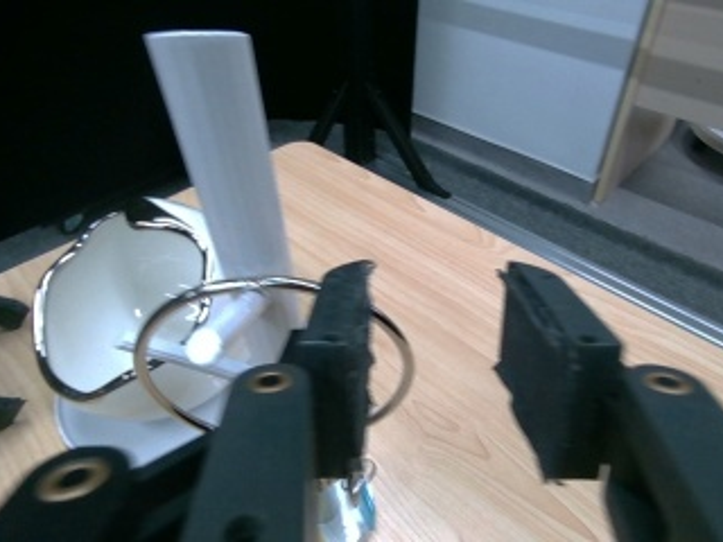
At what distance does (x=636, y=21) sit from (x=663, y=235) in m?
0.588

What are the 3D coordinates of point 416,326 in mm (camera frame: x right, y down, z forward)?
(44, 43, 378)

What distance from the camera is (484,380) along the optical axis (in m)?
0.339

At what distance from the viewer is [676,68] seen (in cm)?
116.4

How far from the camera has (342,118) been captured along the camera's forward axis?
1594 mm

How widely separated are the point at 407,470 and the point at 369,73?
1382 millimetres

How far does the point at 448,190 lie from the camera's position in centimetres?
166.8

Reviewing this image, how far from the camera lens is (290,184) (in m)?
0.539

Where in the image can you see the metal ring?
(143, 353)

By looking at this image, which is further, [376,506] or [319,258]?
[319,258]

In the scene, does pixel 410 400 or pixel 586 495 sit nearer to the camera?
pixel 586 495

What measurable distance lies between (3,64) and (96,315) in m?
1.136

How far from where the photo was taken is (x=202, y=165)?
0.115 m

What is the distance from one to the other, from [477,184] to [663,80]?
63.9 centimetres

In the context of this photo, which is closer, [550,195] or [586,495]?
[586,495]

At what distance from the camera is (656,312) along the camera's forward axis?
1.209m

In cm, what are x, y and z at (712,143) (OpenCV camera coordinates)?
(120.1, -43.6, 158.7)

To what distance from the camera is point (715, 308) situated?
1189mm
